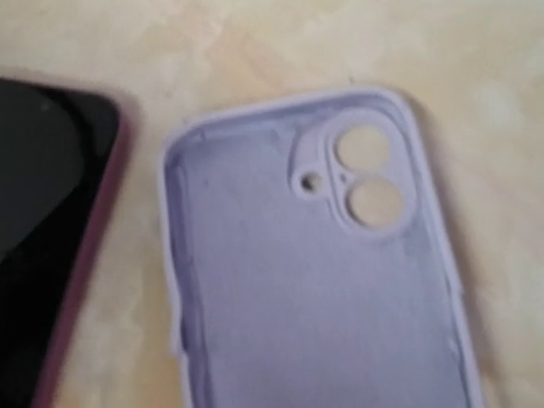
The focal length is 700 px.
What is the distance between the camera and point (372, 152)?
205 mm

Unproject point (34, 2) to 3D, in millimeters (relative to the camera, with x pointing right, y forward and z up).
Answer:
(-85, 238, 73)

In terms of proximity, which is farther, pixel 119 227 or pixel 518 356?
pixel 119 227

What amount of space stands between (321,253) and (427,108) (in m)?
0.06

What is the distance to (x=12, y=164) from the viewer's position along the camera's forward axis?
211 mm

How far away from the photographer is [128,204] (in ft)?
0.68

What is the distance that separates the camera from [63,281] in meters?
0.20

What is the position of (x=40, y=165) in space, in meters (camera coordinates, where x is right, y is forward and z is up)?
(-0.072, 0.210, 0.012)

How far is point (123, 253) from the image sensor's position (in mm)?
203

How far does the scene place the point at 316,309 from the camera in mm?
191

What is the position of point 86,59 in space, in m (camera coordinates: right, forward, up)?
(-0.062, 0.227, 0.049)

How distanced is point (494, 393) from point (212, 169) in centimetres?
10.3

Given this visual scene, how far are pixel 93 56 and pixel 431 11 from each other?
4.42 inches

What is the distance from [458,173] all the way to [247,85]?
0.07m

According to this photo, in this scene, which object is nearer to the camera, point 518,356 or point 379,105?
point 518,356

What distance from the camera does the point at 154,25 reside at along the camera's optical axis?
22.9 centimetres

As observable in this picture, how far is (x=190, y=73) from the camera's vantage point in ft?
0.72

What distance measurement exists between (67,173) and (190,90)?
4.7 centimetres

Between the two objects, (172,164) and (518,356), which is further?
(172,164)

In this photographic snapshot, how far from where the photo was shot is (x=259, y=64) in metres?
0.22

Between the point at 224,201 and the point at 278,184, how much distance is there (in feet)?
0.06
